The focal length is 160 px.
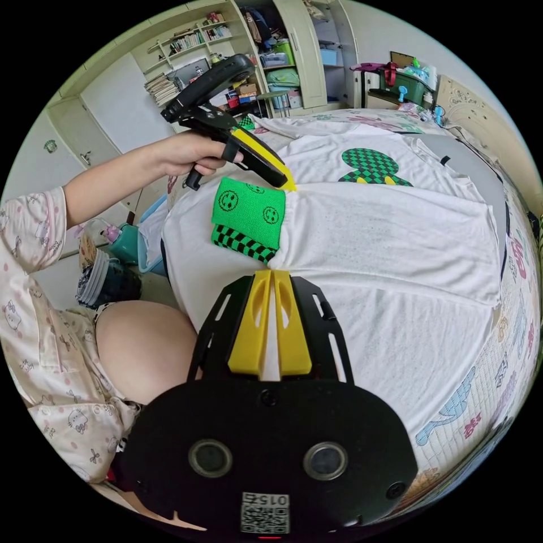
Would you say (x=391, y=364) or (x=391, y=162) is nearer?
(x=391, y=364)

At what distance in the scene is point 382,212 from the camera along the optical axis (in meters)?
0.26

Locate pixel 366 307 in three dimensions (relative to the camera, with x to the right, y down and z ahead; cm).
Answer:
(13.9, 4.5, 21.1)

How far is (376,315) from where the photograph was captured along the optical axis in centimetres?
20.3

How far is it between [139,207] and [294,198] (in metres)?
3.27

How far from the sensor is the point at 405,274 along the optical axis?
0.695ft

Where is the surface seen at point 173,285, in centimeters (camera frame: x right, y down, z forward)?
(-22.8, 1.9, 32.9)

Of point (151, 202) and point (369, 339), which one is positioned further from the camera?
point (151, 202)

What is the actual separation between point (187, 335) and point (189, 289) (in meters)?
0.10

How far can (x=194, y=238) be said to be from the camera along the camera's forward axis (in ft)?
1.15

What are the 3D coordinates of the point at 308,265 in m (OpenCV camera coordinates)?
(0.060, -0.020, 0.258)

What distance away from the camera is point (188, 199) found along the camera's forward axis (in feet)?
1.42

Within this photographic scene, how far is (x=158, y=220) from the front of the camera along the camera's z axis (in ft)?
3.22

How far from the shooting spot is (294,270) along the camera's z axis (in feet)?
0.85

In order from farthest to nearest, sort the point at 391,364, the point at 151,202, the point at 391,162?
the point at 151,202 > the point at 391,162 > the point at 391,364

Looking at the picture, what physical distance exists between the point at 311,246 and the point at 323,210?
9.2 cm

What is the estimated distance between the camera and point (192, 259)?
32.6 centimetres

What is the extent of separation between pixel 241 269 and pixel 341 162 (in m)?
0.40

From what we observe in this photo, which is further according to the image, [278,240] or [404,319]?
[278,240]

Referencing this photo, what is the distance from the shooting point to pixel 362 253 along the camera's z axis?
0.800ft

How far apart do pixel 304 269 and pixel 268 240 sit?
8.2cm

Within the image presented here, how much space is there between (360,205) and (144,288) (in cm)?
179.3

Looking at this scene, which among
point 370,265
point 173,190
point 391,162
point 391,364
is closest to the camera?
point 391,364
